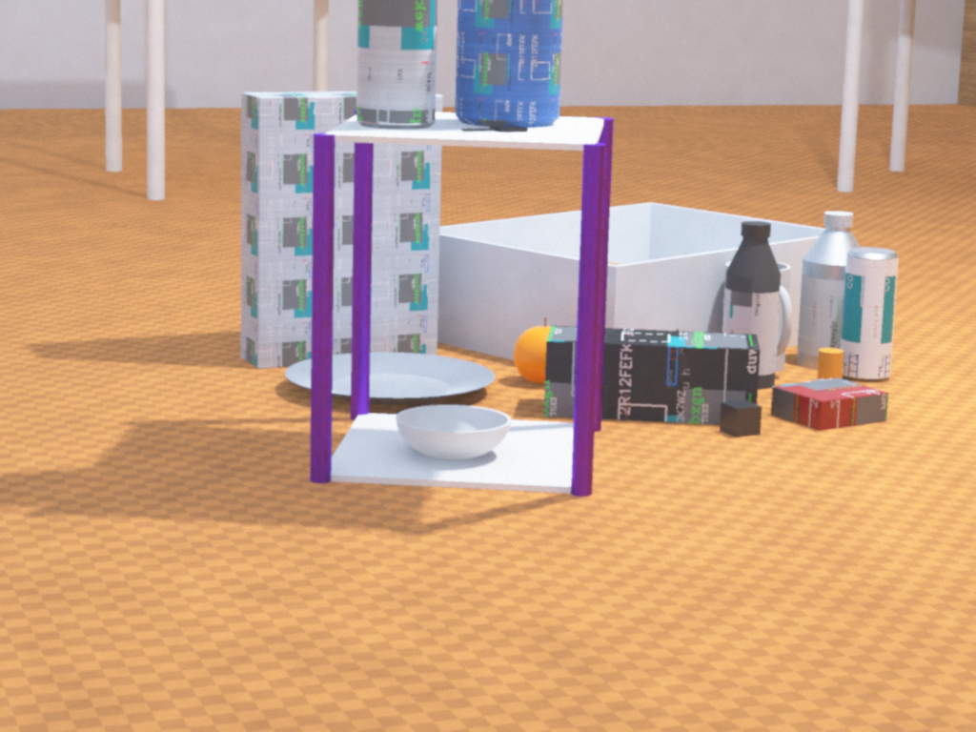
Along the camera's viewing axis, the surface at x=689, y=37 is 5.34 m out.
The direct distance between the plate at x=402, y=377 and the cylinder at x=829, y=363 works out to 0.44 m.
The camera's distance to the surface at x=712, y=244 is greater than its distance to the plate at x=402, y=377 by 0.41 m.
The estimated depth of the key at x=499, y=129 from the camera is 1.71 m.
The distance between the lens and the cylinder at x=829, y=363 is 2.12 m.
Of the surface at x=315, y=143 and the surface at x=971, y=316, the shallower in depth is the surface at x=315, y=143.
